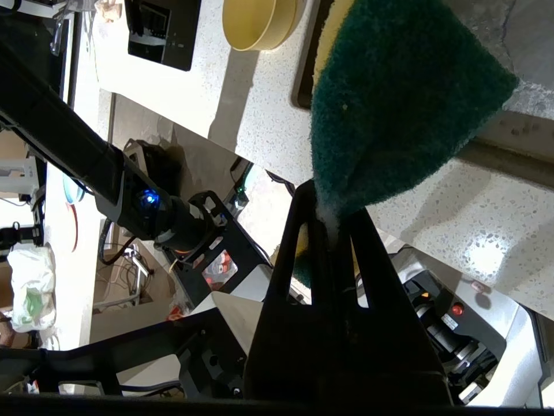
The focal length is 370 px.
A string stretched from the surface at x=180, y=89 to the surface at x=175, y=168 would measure 1713 millimeters.
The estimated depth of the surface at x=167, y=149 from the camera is 2511 millimeters.
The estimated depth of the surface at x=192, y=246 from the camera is 667 millimeters.
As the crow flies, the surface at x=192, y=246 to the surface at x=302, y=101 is 318 millimeters.
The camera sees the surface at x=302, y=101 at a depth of 532 millimeters.
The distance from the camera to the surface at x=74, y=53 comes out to 1173 millimeters.
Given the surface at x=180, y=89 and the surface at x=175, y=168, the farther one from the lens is the surface at x=175, y=168.
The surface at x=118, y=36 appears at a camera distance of 1008 millimeters.
